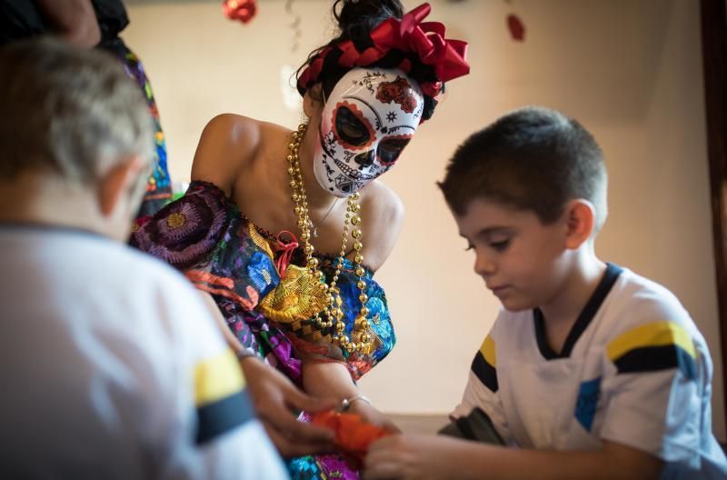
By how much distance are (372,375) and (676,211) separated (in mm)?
1249

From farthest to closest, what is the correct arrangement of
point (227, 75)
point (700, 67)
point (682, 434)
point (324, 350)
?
1. point (227, 75)
2. point (700, 67)
3. point (324, 350)
4. point (682, 434)

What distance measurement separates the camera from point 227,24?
2760 mm

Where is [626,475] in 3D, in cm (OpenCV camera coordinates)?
(30, 27, 82)

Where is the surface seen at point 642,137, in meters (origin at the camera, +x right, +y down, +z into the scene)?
(1.01, -0.37, 2.56)

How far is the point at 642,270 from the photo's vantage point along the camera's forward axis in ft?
8.40

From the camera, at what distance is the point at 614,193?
8.46 ft

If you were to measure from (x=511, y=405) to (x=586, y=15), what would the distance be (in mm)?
1986

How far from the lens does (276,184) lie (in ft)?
4.56

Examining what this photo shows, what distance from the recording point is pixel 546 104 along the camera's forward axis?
2621mm

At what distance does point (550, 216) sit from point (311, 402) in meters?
0.40

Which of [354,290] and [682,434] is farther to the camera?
[354,290]

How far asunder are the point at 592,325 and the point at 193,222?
68 centimetres

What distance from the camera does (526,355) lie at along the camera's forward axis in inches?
39.2

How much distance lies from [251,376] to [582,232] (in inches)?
20.0

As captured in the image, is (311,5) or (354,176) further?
(311,5)

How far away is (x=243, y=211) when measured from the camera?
4.47 ft

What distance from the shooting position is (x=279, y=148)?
1.41m

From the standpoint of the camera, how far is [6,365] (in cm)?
55

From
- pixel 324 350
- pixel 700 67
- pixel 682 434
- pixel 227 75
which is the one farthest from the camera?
pixel 227 75

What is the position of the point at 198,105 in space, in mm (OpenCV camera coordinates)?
(-650, -532, 2799)

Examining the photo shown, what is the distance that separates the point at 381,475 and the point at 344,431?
10 cm

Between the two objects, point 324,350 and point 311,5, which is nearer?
point 324,350
